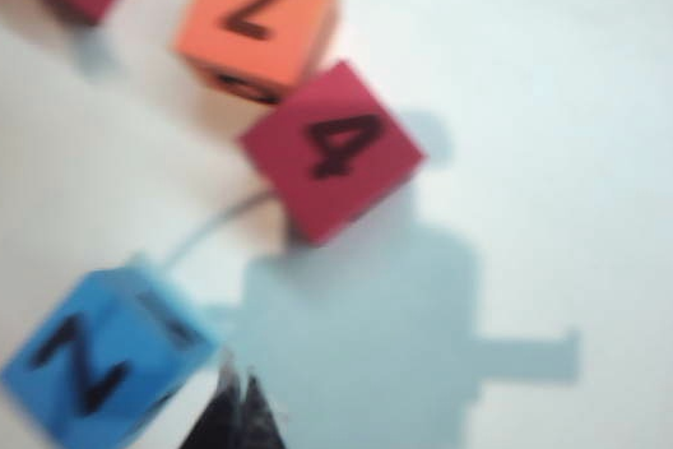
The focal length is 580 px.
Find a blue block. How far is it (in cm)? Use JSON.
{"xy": [103, 365], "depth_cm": 20.3}
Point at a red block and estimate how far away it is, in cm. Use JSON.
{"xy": [333, 148], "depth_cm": 20.9}
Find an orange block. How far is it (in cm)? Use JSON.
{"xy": [256, 14], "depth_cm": 22.2}
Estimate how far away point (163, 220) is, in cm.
26.2
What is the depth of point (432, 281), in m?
0.244
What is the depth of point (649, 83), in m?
0.249
